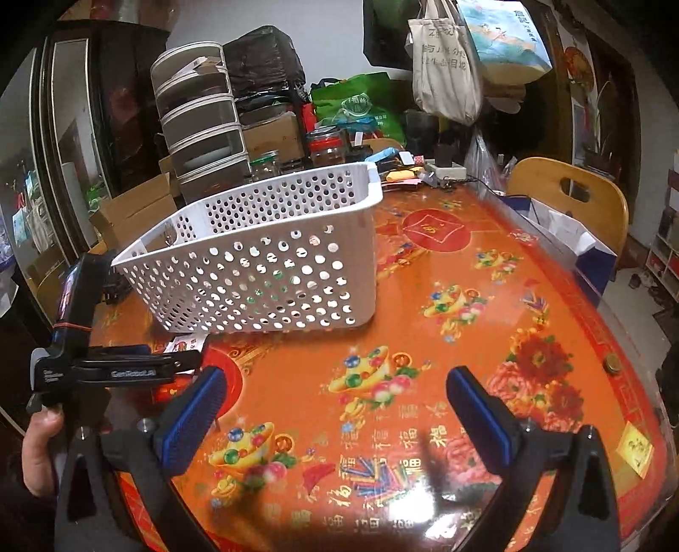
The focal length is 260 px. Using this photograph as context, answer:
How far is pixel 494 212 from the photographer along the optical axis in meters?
0.457

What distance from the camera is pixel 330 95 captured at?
103.5 centimetres

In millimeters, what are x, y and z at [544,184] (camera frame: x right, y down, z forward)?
(581, -299, 517)

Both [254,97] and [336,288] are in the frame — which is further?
[254,97]

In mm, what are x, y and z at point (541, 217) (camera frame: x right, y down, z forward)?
(544, -197, 521)

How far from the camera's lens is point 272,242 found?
0.193 meters

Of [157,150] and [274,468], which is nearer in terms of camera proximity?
[274,468]

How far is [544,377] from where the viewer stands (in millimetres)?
171

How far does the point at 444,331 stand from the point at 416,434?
4.38 inches

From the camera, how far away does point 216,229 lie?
0.425 metres

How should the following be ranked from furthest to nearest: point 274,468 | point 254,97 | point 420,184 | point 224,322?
1. point 254,97
2. point 420,184
3. point 224,322
4. point 274,468

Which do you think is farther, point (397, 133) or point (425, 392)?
point (397, 133)

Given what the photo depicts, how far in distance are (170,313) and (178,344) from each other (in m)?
0.044

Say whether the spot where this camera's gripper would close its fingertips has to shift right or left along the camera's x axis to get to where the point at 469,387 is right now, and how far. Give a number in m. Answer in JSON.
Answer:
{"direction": "right", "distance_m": 0.051}

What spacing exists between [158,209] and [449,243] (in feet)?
2.429

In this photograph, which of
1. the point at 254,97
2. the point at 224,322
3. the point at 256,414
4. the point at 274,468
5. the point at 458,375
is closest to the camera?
the point at 458,375

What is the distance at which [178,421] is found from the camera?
0.067 metres

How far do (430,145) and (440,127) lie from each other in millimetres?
121

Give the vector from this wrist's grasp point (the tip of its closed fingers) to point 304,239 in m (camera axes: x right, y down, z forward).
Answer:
(-0.026, -0.075, 0.061)

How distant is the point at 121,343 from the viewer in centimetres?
32.0

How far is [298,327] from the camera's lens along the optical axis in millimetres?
261

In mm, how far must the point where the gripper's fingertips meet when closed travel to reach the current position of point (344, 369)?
109

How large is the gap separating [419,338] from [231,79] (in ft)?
4.442

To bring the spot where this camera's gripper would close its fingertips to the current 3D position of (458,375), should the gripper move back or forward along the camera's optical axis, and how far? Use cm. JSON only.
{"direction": "back", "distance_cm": 3.1}

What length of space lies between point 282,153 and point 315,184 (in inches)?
35.01

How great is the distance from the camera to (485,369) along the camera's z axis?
198 mm

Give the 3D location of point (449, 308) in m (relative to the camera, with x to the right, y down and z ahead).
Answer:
(0.122, 0.020, 0.267)
